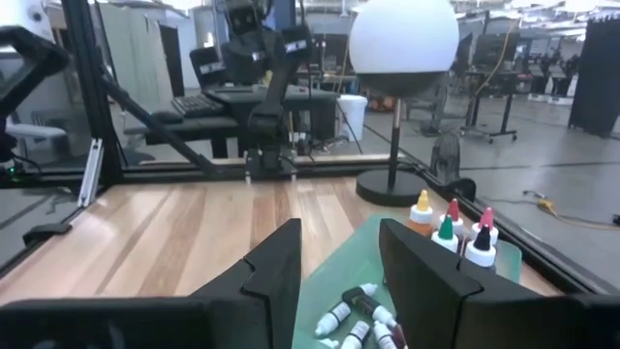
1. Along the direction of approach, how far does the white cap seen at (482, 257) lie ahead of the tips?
6.7 inches
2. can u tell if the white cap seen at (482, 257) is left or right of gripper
Right
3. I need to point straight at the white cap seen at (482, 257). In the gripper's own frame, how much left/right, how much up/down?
6.4 inches to the right / 5.1 inches down
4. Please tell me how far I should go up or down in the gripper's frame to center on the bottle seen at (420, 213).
5.0 inches down
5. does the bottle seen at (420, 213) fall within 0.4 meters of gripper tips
Yes
